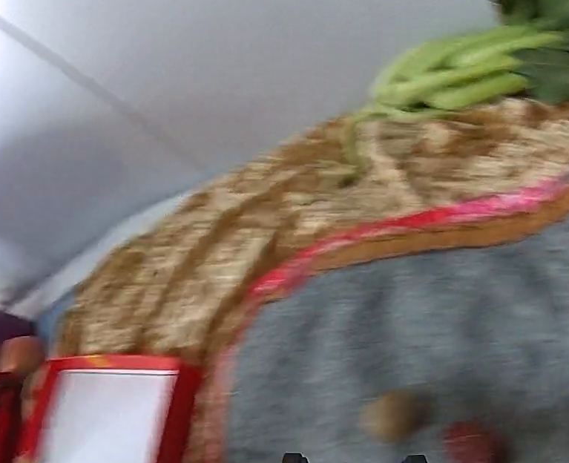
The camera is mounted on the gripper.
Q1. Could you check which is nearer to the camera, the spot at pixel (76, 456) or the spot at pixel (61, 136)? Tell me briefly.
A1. The spot at pixel (76, 456) is the nearer one.

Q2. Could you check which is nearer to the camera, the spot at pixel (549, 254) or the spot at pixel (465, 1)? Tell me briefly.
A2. The spot at pixel (549, 254) is the nearer one.

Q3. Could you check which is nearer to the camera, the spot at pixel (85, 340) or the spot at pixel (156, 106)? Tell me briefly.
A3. The spot at pixel (156, 106) is the nearer one.

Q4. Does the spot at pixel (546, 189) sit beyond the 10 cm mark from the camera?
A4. Yep

